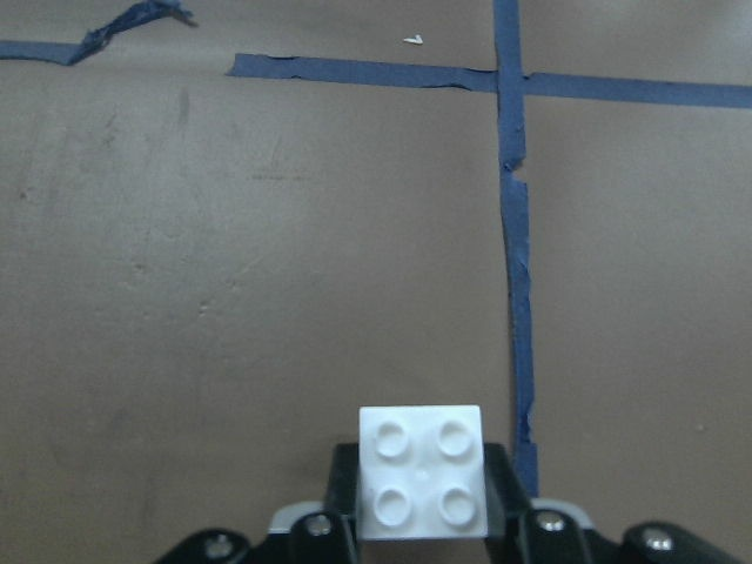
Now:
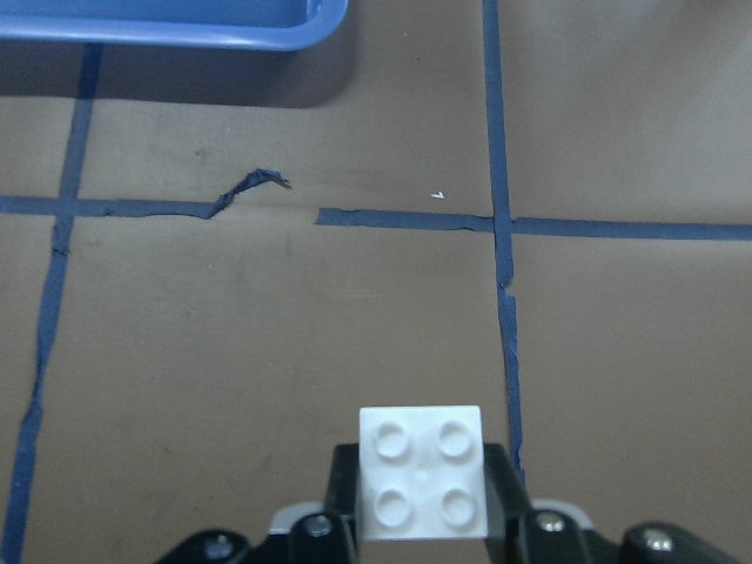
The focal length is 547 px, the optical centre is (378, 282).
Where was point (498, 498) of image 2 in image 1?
on the gripper
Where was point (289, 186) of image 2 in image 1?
[194, 22]
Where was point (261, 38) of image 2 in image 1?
out of view
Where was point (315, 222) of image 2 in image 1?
[229, 73]
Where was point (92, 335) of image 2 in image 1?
out of view
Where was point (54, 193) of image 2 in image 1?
out of view
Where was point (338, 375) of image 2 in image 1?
[249, 291]
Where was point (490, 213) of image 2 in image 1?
[492, 65]
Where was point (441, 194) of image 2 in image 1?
[419, 38]
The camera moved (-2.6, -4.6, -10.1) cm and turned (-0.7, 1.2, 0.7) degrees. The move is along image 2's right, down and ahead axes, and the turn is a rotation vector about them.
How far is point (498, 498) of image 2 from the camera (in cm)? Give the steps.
Same point in image 1: it moves with the camera, so can't triangulate
Depth by eye ≈ 12.8 cm
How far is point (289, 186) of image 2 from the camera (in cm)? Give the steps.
Same point in image 1: (194, 22)
Lens distortion: small
Corrected for the turn = (194, 22) rotated by (0.7, -1.2, -0.7) degrees = (177, 14)
Parallax in y = 14 − 186 = -172 px
Pixels from centre = 14 − 282 = -268 px
Depth = (focal length × move down − pixels from centre × move ahead) ÷ parallax = (547 × (-4.6) − (-268) × (-10.1)) ÷ (-172) = (-2516.2 − 2706.8) ÷ (-172) = -5223 ÷ (-172) = 30.4 cm
